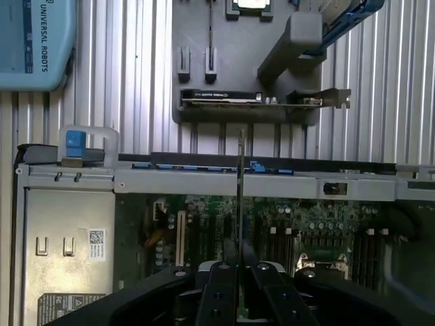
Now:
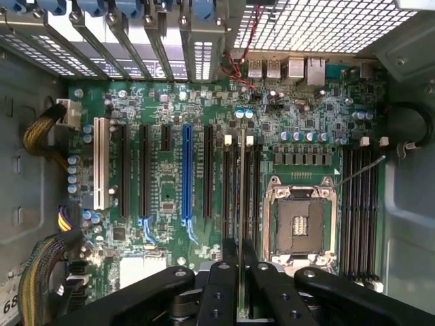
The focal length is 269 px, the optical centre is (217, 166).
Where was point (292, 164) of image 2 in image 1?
[317, 245]
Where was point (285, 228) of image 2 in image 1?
hidden
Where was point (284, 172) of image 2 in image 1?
[311, 250]
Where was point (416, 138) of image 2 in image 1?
[408, 234]
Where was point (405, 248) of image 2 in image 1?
hidden
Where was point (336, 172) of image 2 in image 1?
[348, 250]
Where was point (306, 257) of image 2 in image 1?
hidden
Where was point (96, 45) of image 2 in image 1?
hidden
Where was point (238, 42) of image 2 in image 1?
hidden
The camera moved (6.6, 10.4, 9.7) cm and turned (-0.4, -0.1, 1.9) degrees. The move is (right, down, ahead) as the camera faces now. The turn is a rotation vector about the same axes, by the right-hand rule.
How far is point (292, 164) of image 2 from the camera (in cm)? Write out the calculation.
Match in image 1: (317, 245)
Lens distortion: small
With the camera's turn undone = (317, 245) rotated by (0.4, 0.1, -1.9) degrees = (320, 240)
Shift in y = 240 - 164 = 76 px
Pixels from centre = 240 - 166 = 74 px
Depth = (focal length · move down - pixels from centre · move ahead) / shift = (269 · 10.4 - 74 · 9.7) / 76 = (2797.6 - 717.8) / 76 = 2079.8 / 76 = 27.4 cm
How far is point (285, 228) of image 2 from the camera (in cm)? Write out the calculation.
Match in image 1: hidden, so can't triangulate
Estimated depth ≈ 27.3 cm
